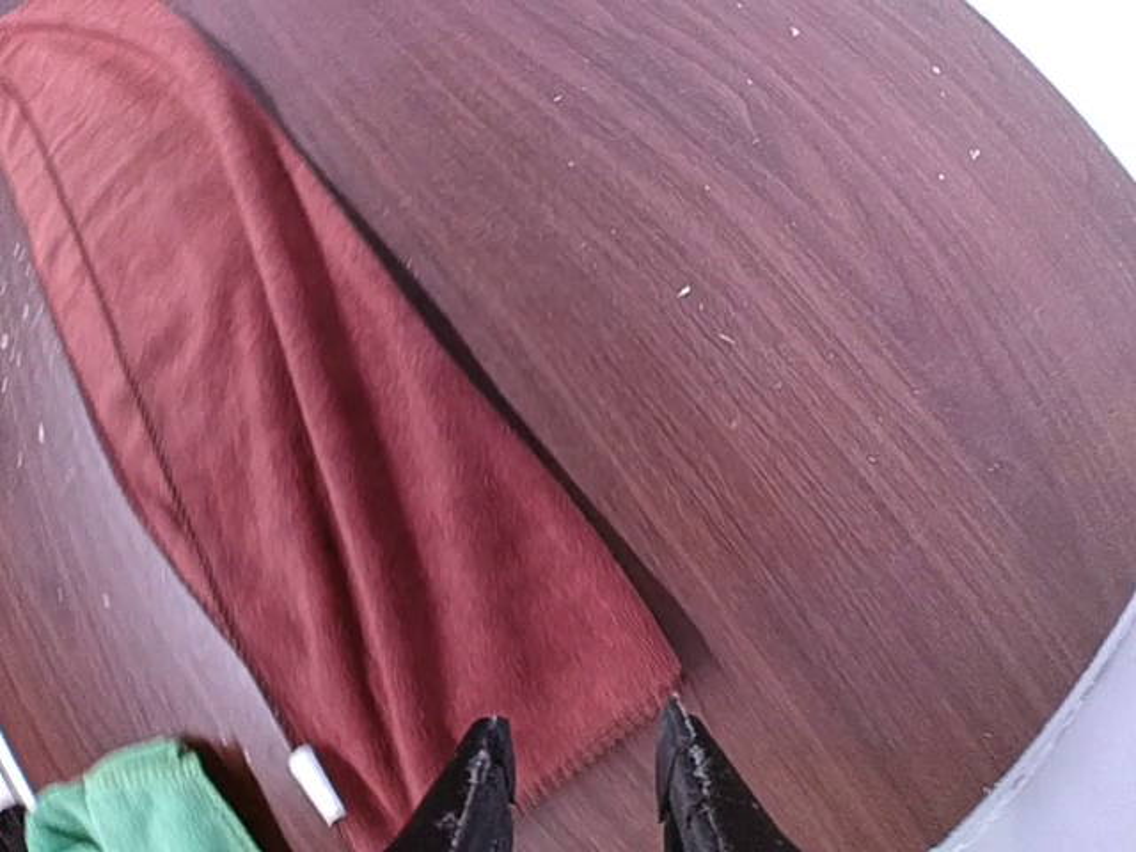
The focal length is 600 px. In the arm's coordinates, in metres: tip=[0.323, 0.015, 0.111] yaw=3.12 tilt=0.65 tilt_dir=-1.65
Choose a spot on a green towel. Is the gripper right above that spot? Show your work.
Green towel: at (125, 797)
Spot straight below the gripper: (571, 659)
Error right in the image: about -0.164 m
Error up in the image: about -0.066 m
Image right, in the arm's axes = (cos(yaw), sin(yaw)) = (cos(3.12), sin(3.12)) = (-1.000, 0.022)
Image up, in the arm's axes = (-sin(yaw), cos(yaw)) = (-0.022, -1.000)
Move = error right * image right + error up * image up = -0.164 * (-1.000, 0.022) + (-0.066) * (-0.022, -1.000) = (0.165, 0.062) m
Target = tip + move = (0.323, 0.015) + (0.165, 0.062) = (0.488, 0.077) m
Distance to move = sqrt(0.165^2 + 0.062^2) = 0.176 m
Lined up (within 0.02 m)? 0.176 >= 0.02, so no
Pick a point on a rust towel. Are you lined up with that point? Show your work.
Rust towel: at (302, 444)
Spot straight below the gripper: (571, 659)
Error right in the image: about -0.095 m
Error up in the image: about 0.071 m
Image right, in the arm's axes = (cos(yaw), sin(yaw)) = (cos(3.12), sin(3.12)) = (-1.000, 0.022)
Image up, in the arm's axes = (-sin(yaw), cos(yaw)) = (-0.022, -1.000)
Move = error right * image right + error up * image up = -0.095 * (-1.000, 0.022) + 0.071 * (-0.022, -1.000) = (0.093, -0.073) m
Target = tip + move = (0.323, 0.015) + (0.093, -0.073) = (0.416, -0.058) m
Distance to move = sqrt(0.093^2 + (-0.073)^2) = 0.118 m
Lined up (within 0.02 m)? 0.118 >= 0.02, so no
